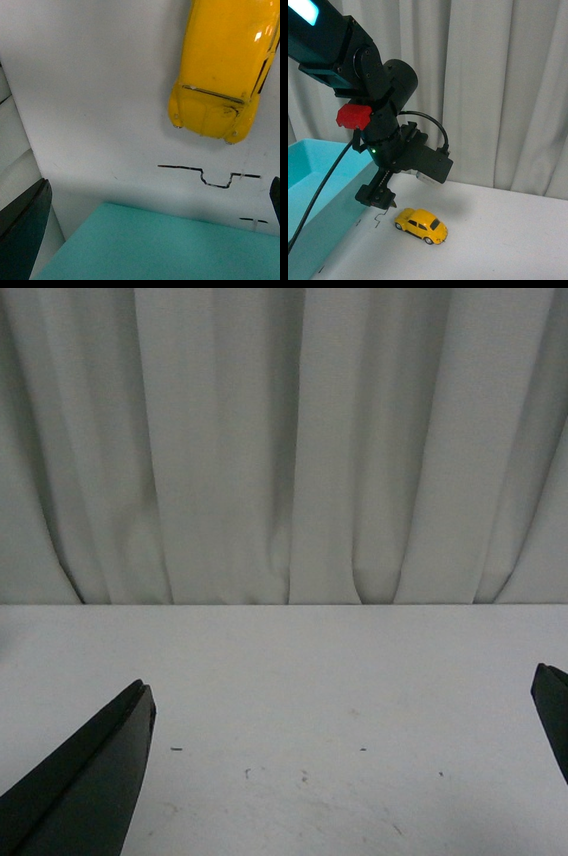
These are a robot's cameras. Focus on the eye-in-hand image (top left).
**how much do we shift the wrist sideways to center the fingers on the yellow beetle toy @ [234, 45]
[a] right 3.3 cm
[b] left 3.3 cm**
[a] right 3.3 cm

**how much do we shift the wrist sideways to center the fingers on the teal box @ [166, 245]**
Right 1.6 cm

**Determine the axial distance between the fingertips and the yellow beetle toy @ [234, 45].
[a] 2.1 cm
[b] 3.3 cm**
[b] 3.3 cm

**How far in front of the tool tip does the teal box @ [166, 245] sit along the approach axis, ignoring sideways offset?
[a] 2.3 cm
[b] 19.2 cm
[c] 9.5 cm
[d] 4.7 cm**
[d] 4.7 cm

